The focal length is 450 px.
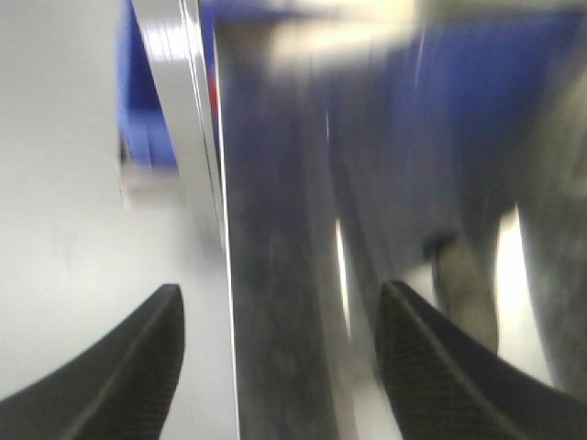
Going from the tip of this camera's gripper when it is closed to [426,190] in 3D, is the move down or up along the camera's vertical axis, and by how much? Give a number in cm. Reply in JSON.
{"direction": "up", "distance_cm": 3.9}

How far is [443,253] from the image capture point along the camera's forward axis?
369 millimetres

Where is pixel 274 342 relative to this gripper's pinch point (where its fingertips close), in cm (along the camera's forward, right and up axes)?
(21.2, -0.6, -7.4)

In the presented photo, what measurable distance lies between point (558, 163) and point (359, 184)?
0.631ft

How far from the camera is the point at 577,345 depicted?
349 mm

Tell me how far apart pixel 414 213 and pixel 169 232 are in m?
0.84

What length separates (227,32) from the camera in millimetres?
481

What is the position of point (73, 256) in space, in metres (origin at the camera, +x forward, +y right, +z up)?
(1.095, -0.502, -0.135)

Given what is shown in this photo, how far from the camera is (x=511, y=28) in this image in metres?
0.52

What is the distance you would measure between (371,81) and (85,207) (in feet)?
2.99

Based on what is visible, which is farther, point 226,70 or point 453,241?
point 226,70

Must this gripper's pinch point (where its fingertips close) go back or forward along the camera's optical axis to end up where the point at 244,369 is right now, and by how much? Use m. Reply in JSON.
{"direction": "forward", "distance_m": 0.202}

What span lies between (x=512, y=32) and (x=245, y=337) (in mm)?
446

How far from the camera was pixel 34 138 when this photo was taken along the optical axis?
4.451 feet

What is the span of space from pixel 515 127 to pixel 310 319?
28.1cm

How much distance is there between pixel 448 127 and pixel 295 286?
221 mm

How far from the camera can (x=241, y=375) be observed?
0.32m

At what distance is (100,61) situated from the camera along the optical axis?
1.49 meters

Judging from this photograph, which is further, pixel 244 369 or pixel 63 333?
pixel 63 333

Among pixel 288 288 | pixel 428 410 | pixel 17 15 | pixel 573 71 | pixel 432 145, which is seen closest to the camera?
pixel 428 410

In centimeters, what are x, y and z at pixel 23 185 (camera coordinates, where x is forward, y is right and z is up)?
(127.8, -72.6, 4.1)

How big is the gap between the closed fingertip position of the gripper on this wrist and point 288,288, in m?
0.23

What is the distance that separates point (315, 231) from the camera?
37.7 cm

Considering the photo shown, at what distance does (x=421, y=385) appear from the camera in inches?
3.63

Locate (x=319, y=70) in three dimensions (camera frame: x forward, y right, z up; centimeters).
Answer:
(46.3, 3.8, 13.3)

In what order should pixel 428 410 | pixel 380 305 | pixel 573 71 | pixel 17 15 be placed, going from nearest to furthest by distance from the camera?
1. pixel 428 410
2. pixel 380 305
3. pixel 573 71
4. pixel 17 15

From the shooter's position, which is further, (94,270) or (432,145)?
(94,270)
